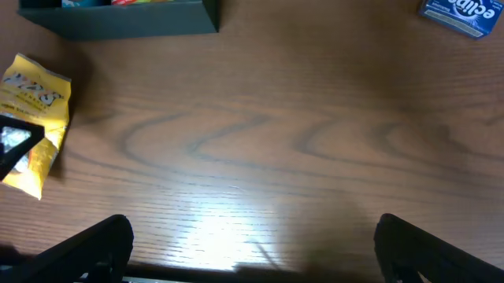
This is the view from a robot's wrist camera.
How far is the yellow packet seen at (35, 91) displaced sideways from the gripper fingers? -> Around 10.5 in to the left.
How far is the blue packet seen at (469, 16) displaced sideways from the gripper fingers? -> Around 9.6 in to the right.
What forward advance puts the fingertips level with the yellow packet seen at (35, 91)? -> Around 9.3 in to go.
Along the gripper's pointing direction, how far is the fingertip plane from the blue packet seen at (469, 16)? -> 9.7 in from the fingertips.
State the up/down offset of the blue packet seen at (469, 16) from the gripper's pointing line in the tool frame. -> 3.2 in up in the tool frame.
